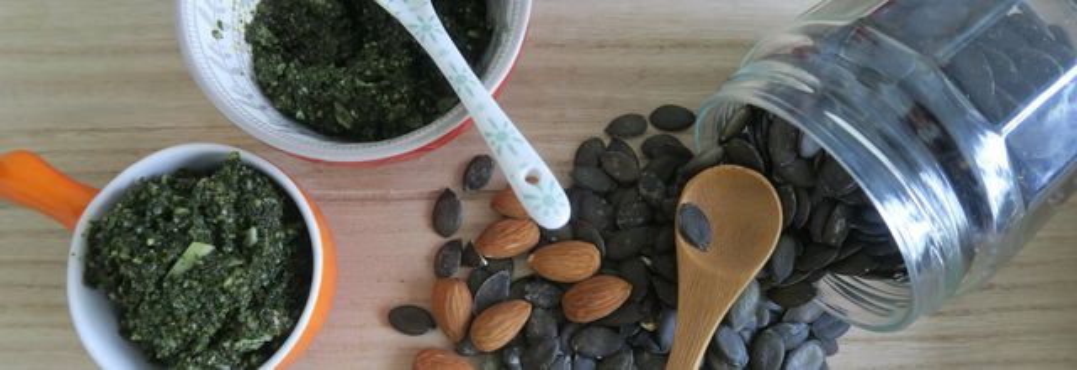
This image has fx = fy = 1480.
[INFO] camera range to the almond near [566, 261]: 45.0 cm
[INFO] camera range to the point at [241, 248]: 41.6 cm
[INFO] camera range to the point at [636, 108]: 46.5 cm
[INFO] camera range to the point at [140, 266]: 40.6 cm
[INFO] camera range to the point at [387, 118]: 43.0 cm
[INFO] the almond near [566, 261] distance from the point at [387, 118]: 7.0 cm
